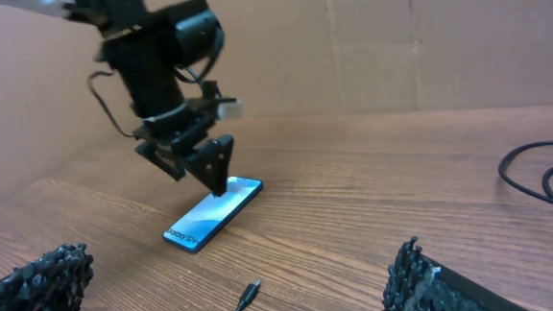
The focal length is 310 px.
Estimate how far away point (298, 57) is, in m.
0.669
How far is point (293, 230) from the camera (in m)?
0.382
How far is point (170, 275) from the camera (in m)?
0.378
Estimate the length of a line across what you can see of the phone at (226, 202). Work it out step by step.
True size ≈ 15.5 cm
Opposite edges: (177, 245), (253, 179)
Size in pixels = √((253 − 177)² + (245 − 179)²) = 101 px
